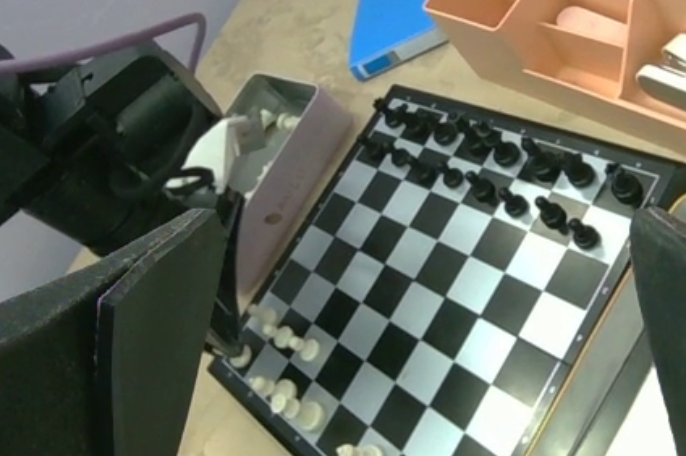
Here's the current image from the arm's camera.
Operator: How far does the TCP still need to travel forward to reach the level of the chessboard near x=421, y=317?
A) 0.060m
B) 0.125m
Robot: B)
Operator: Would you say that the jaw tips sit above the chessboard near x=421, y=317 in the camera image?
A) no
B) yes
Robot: B)
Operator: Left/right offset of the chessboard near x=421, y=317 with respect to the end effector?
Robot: 0.006m to the left
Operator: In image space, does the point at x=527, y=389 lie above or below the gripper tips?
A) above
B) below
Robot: B)
